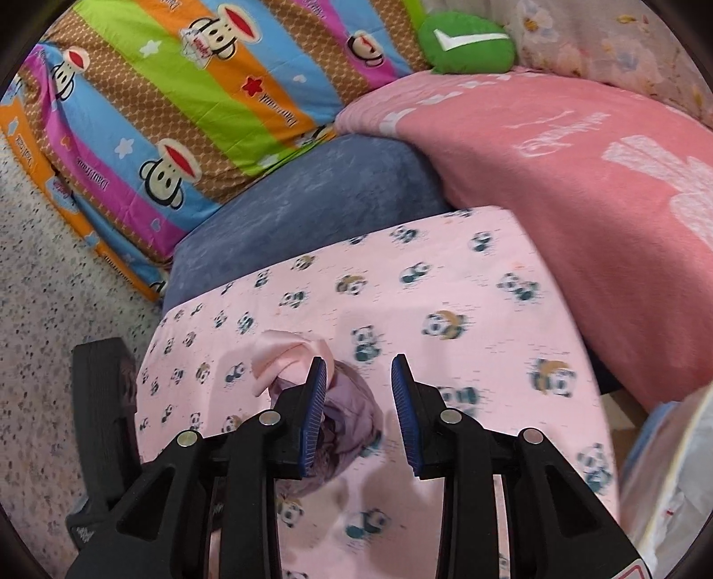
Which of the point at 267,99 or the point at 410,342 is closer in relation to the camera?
the point at 410,342

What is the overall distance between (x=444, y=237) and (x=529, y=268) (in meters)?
0.102

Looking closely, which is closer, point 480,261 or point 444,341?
point 444,341

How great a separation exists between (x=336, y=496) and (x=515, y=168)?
40.0 cm

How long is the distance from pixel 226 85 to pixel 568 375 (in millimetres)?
917

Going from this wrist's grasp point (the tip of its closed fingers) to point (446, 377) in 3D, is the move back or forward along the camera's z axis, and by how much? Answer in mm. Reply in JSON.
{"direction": "forward", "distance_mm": 65}

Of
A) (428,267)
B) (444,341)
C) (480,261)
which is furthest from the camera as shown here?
(428,267)

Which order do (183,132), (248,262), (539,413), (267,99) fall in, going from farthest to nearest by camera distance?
(267,99) > (183,132) > (248,262) > (539,413)

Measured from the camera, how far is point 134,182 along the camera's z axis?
0.556 meters

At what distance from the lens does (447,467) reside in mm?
65

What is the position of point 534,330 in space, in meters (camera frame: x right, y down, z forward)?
(0.139, 0.024, 0.184)

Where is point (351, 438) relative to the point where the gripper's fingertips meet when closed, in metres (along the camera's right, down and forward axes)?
(-0.005, 0.055, 0.038)

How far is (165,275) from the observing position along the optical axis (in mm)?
816

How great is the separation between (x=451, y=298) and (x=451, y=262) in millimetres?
46

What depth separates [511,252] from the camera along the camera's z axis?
0.241m

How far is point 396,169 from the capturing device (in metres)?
0.543

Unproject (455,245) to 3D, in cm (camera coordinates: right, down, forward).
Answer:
(10.3, -5.8, 27.6)

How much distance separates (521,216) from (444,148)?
18.6 centimetres

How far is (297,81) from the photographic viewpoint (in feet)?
2.024

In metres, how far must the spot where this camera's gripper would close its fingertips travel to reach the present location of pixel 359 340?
0.119

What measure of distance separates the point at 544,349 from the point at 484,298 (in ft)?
0.234

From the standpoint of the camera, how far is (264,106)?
63.0 centimetres

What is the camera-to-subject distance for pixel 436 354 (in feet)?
0.690

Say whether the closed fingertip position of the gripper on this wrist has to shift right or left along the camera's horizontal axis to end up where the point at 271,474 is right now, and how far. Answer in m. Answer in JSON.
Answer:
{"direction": "left", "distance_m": 0.025}

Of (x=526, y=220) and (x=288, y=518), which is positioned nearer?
(x=288, y=518)

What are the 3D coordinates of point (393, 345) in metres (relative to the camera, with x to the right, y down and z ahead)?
(0.030, 0.039, 0.231)

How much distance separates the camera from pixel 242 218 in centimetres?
63.5
